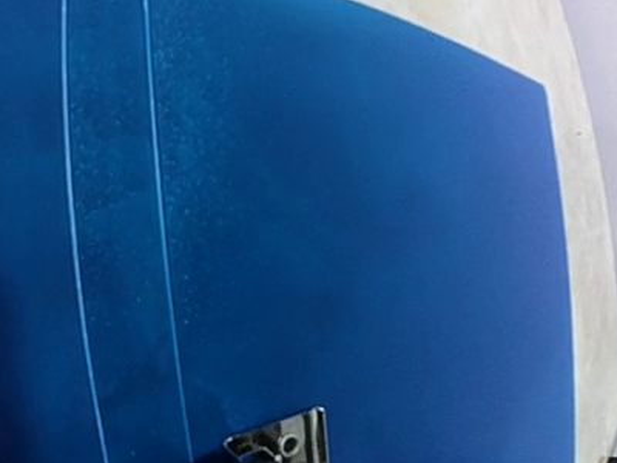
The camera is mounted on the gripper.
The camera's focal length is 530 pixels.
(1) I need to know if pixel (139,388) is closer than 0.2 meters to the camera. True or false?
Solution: True
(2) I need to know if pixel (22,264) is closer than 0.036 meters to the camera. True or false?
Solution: False
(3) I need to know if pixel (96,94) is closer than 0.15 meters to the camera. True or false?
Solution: True
